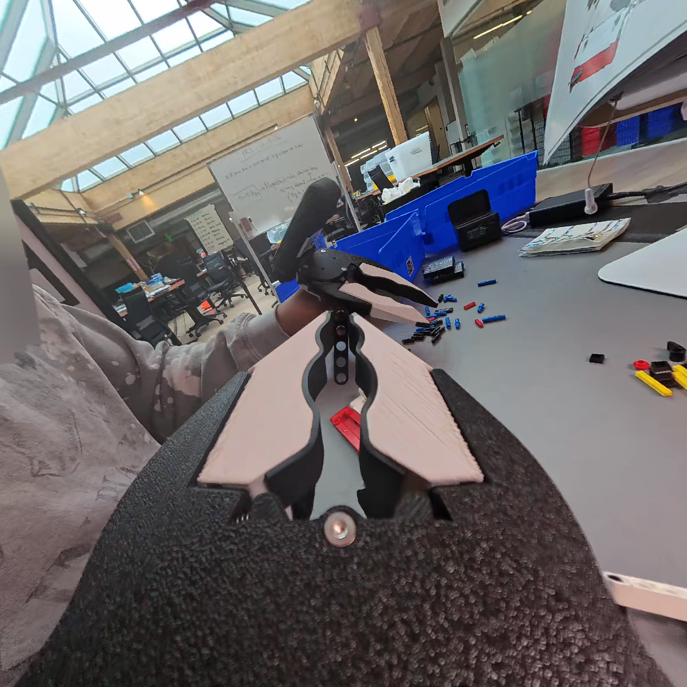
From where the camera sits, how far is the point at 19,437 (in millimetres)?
190

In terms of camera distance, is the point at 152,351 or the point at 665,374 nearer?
the point at 665,374

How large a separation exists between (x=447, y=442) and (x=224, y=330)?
377mm

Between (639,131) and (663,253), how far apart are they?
5.033m

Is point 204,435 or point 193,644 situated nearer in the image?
point 193,644

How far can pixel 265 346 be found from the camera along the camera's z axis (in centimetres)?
37.2

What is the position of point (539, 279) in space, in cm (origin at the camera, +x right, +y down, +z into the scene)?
(24.7, -8.1, 36.4)

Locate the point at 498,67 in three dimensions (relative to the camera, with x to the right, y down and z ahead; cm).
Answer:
(232.5, -413.7, 432.0)

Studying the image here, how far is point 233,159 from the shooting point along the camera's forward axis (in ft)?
7.186

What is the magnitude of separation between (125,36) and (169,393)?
6271 mm

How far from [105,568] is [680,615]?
18.3 cm

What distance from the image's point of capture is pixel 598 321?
259 mm

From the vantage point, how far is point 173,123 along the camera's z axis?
449.9 cm

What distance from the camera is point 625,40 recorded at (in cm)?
20.0

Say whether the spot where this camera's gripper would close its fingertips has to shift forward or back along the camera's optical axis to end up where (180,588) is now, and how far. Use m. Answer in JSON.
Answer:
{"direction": "back", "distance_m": 0.108}

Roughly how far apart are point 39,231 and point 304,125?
85.43 inches

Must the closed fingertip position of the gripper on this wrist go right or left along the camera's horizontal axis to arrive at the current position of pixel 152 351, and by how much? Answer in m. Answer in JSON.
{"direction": "left", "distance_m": 0.276}

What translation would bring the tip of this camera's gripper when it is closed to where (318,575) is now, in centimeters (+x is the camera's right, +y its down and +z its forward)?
(-0.4, 5.1, -10.7)

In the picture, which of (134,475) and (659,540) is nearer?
(659,540)

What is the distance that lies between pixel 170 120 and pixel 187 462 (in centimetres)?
617.4

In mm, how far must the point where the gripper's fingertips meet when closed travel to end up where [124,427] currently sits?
286

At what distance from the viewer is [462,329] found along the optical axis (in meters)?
0.340

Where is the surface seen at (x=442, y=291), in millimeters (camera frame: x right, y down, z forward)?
(157, -83, 457)

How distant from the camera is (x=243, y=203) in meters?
2.306

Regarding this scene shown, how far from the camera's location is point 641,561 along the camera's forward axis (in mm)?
125

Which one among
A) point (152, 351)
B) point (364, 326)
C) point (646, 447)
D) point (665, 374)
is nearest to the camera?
point (364, 326)

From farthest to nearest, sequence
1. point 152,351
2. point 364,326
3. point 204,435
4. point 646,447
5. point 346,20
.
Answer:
point 346,20, point 152,351, point 646,447, point 364,326, point 204,435
